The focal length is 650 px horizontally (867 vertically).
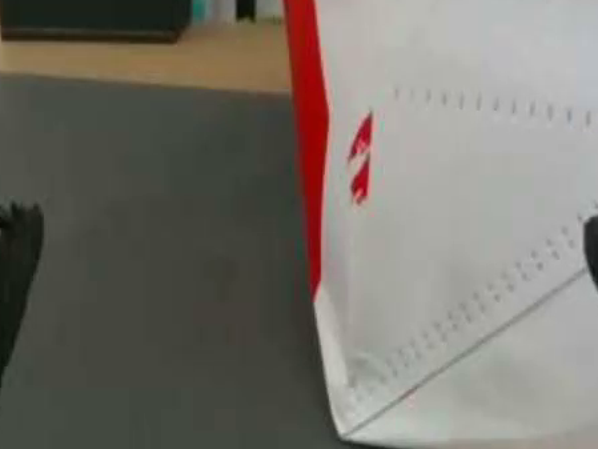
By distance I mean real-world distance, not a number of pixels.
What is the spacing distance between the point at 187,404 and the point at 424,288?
104mm

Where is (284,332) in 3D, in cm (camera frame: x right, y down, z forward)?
(-0.7, 3.7, 29.9)

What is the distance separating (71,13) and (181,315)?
0.50 m

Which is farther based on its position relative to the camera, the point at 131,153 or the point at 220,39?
the point at 220,39

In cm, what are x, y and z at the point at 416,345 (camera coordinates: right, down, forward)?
(3.9, 3.1, 22.2)

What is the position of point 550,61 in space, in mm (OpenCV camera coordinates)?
(71, -35, 189)

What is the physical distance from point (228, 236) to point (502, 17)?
209mm

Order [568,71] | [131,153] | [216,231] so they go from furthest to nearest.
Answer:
1. [131,153]
2. [216,231]
3. [568,71]

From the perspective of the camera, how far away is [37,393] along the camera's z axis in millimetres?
260

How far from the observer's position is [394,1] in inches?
7.83

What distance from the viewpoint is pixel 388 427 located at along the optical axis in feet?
0.77

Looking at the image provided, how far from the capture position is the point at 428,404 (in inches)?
8.88

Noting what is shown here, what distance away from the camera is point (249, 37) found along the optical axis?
75.3cm

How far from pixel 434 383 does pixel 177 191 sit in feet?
0.77

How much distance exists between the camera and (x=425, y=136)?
0.20m

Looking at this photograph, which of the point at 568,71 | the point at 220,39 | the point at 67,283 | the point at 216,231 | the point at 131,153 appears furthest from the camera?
the point at 220,39

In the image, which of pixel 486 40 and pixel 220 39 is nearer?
pixel 486 40

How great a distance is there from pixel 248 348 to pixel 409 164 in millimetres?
114

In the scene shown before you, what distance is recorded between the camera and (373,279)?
0.725 ft

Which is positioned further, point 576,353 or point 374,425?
point 374,425

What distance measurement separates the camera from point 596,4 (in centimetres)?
18.3

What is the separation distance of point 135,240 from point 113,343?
0.263ft

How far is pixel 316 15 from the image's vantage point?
22.5 centimetres
